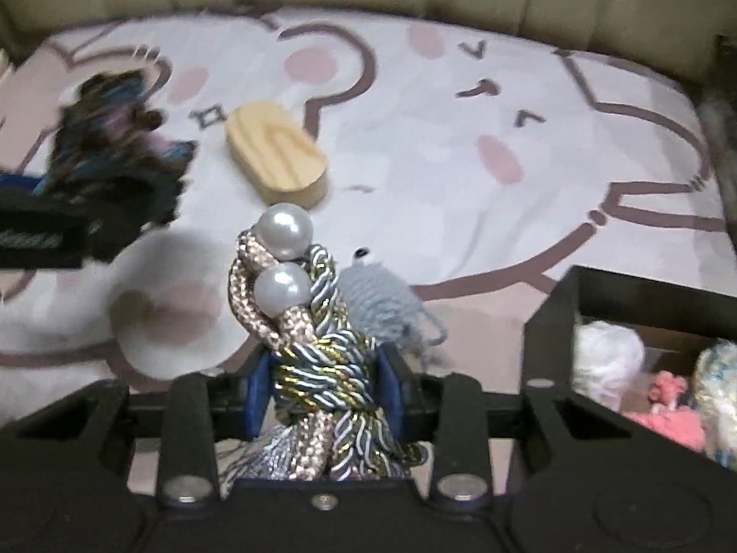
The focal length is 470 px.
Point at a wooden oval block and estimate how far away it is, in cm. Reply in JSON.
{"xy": [281, 160], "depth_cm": 29.1}
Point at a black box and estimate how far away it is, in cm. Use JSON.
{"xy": [673, 319], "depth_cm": 20.4}
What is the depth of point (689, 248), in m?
0.265
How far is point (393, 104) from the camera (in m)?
0.345
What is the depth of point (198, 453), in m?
0.064
